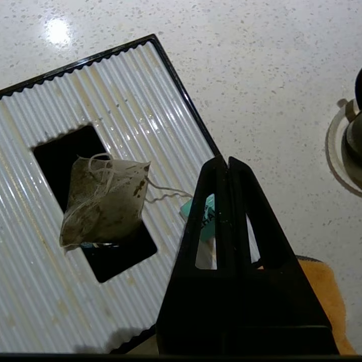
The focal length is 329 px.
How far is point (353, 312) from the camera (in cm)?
33.1
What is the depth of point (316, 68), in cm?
36.8
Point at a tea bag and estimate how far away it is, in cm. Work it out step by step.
Position in the image: (105, 201)
Edges: (98, 244), (113, 158)
Size in the image = sqrt((113 - 98)**2 + (244 - 158)**2) = 87 px
Real size ~ 3.9 cm
Depth = focal length * real size / size in the image = 329 * 3.9 / 87 = 14.7 cm
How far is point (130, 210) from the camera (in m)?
0.147
